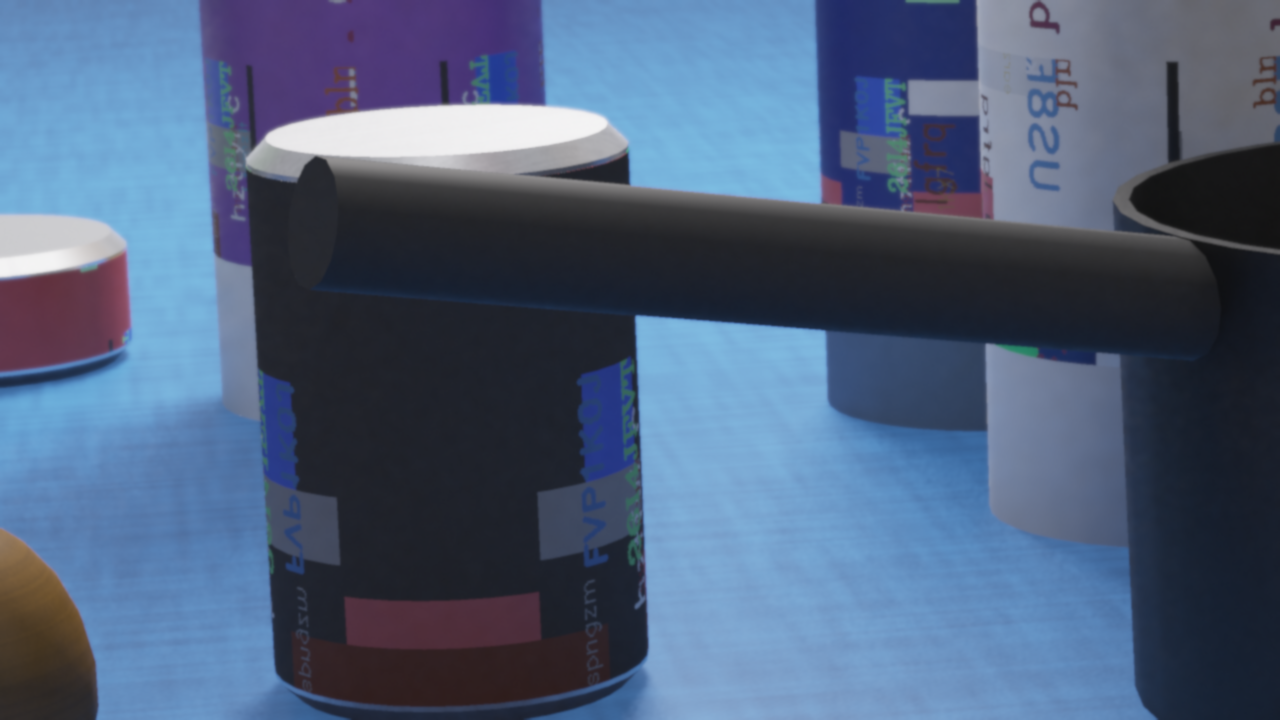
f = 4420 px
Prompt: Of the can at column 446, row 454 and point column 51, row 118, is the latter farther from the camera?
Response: yes

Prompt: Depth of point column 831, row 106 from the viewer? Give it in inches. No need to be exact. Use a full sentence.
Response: Point column 831, row 106 lies at roughly 43 inches from the camera.

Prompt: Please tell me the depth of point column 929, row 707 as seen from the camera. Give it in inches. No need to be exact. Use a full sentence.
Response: Seen from the camera, point column 929, row 707 lies at a depth of 33 inches.

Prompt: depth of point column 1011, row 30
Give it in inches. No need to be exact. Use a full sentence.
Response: In this image, the depth of point column 1011, row 30 is roughly 38 inches.

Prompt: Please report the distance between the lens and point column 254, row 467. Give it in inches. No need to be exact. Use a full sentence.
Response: Point column 254, row 467 lies at roughly 42 inches from the camera.

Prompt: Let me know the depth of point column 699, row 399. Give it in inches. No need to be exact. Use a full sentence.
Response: The photo places point column 699, row 399 at a depth of 45 inches.

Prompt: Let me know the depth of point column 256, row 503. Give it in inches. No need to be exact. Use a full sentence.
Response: The z-distance from the camera to point column 256, row 503 is 41 inches.

